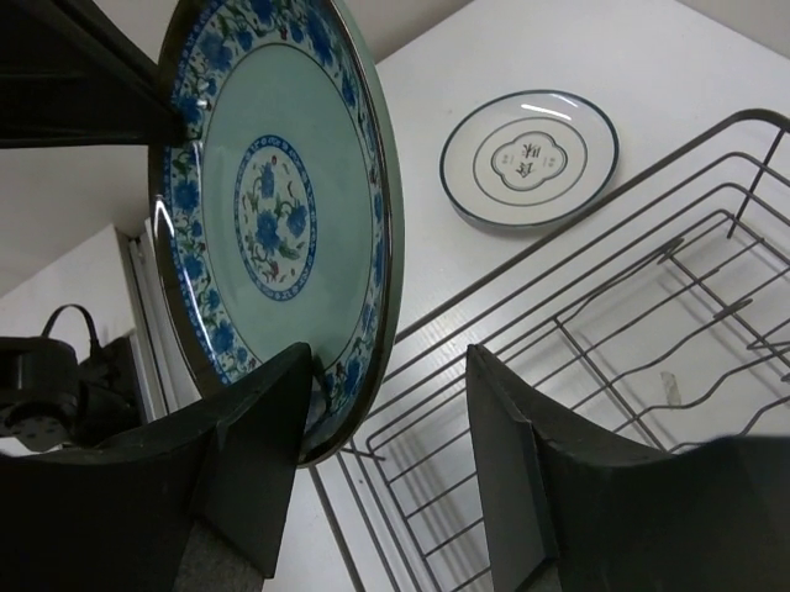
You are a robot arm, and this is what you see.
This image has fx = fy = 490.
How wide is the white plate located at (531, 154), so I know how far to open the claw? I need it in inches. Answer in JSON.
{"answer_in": 7.2}
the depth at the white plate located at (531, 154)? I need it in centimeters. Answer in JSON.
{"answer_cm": 51.4}
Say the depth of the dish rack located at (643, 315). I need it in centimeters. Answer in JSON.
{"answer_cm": 40.6}
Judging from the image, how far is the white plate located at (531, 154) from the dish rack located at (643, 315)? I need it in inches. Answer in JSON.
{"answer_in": 8.2}
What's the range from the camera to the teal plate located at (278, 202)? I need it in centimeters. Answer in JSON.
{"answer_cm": 15.2}
